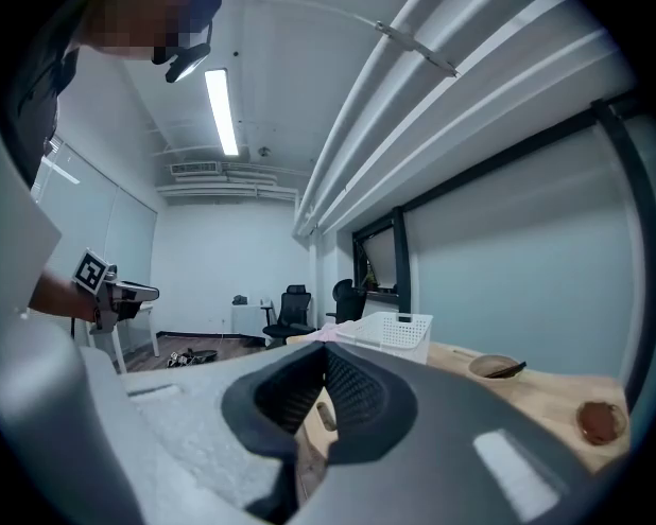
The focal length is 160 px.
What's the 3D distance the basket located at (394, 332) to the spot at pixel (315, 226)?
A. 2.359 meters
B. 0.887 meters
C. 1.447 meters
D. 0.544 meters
A. 2.359 meters

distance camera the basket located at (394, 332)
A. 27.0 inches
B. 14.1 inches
A. 27.0 inches

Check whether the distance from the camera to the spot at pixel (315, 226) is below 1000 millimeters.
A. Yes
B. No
B. No

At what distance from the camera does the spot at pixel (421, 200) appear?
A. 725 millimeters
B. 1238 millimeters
B. 1238 millimeters

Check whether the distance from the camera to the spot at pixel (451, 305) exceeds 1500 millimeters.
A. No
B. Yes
A. No

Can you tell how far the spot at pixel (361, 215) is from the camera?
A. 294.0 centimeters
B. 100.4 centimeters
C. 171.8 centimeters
C. 171.8 centimeters

